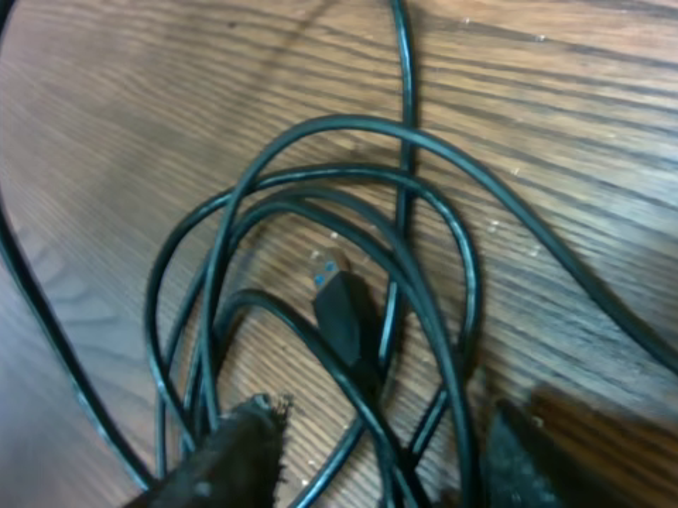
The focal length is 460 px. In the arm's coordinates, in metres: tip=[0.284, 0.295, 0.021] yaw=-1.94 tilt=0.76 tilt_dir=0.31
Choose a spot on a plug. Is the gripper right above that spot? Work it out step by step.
Plug: pixel (346, 312)
Going straight down, the gripper lands at: (446, 398)
Gap right in the image: about -0.028 m
Gap up in the image: about 0.022 m
Image right, in the arm's axes = (cos(yaw), sin(yaw)) = (cos(-1.94), sin(-1.94)) = (-0.361, -0.933)
Image up, in the arm's axes = (-sin(yaw), cos(yaw)) = (0.933, -0.361)
Move = gap right * image right + gap up * image up = -0.028 * (-0.361, -0.933) + 0.022 * (0.933, -0.361) = (0.031, 0.018) m
Target = tip + move = (0.284, 0.295) + (0.031, 0.018) = (0.315, 0.313) m
Distance to move = sqrt(0.031^2 + 0.018^2) = 0.036 m
Lined up (within 0.02 m)? 0.036 >= 0.02, so no
